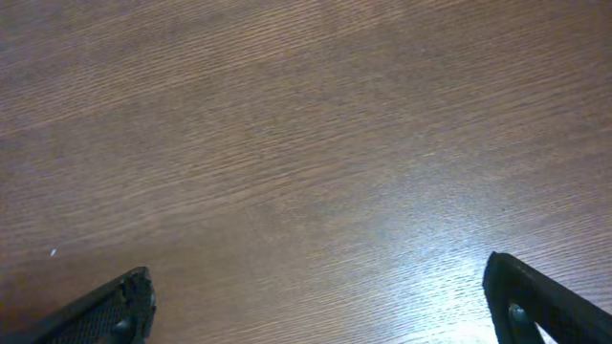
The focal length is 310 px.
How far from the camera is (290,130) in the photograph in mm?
240

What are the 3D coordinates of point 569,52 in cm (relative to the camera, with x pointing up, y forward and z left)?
(9.2, 23.7, -20.5)

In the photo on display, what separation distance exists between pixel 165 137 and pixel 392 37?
0.19 meters

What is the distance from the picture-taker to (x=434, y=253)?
249mm

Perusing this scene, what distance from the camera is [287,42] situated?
0.23 m

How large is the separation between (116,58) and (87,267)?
0.17 meters

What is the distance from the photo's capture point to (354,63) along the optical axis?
236mm

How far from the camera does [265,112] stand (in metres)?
0.24

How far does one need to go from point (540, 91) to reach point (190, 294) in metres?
0.32

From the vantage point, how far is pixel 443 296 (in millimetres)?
252

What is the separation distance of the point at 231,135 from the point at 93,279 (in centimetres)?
16.3

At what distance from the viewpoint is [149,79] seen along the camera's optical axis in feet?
0.78

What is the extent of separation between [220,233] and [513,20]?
0.921ft

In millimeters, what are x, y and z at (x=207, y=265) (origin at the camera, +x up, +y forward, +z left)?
(-76, 248, 77)

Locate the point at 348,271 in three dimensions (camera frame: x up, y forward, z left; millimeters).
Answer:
(-81, 250, -36)

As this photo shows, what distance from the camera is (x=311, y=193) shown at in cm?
24.4

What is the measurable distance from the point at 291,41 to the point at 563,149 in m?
0.23

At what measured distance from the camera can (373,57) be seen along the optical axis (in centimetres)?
23.6
